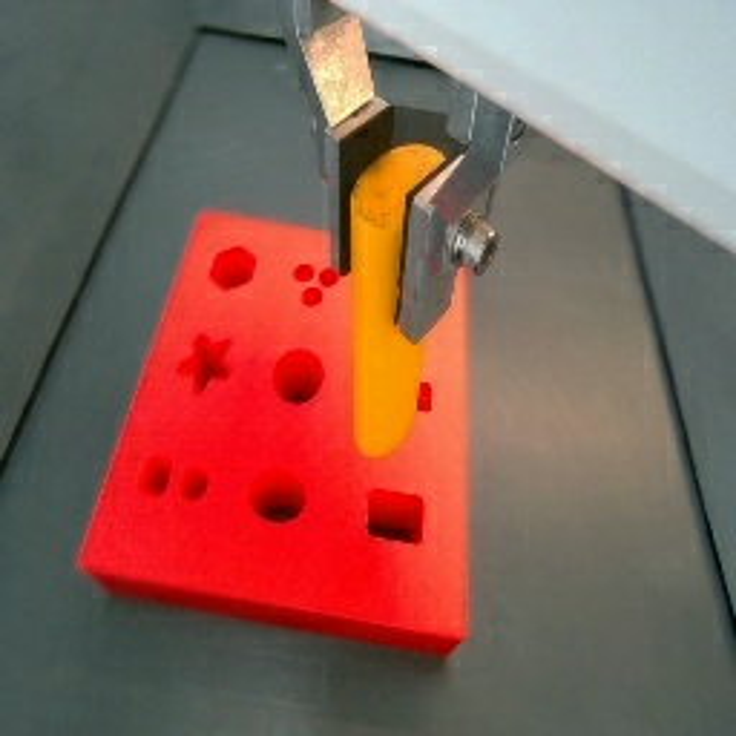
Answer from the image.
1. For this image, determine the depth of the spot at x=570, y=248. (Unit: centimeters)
approximately 47.1 cm
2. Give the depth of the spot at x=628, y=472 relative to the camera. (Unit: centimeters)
approximately 36.4 cm
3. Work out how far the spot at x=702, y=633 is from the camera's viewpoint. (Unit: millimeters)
approximately 314 mm
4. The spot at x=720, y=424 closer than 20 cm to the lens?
nope
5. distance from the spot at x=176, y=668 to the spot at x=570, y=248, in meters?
approximately 0.454 m
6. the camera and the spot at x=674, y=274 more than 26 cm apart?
yep
